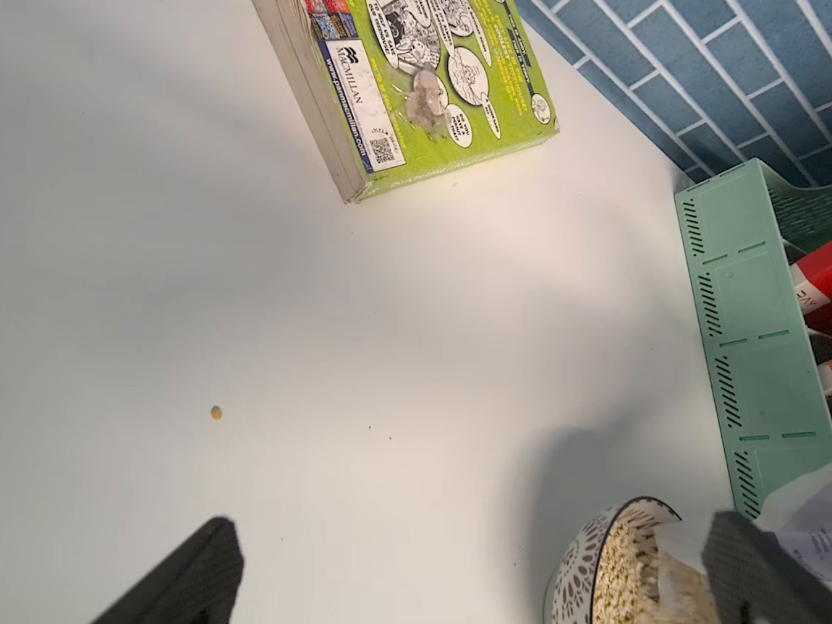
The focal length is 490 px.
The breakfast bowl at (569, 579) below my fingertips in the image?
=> Yes.
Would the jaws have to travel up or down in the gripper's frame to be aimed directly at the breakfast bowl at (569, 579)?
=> For pointing at the breakfast bowl at (569, 579), the required vertical shift in the gripper's own frame is down.
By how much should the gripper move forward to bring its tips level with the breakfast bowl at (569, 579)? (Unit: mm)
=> 86 mm forward.
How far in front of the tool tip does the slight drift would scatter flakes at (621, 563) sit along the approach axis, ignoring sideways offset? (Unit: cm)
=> 9.3 cm from the fingertips.
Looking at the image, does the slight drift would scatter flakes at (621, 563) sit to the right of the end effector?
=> Yes
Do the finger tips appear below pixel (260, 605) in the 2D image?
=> No.
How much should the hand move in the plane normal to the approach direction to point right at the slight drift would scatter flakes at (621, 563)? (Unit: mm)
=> To center the slight drift would scatter flakes at (621, 563) on the tool axis, the gripper moves 77 mm right and 162 mm down.
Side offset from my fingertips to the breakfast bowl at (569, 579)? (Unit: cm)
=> 4.9 cm right to line up with the breakfast bowl at (569, 579).
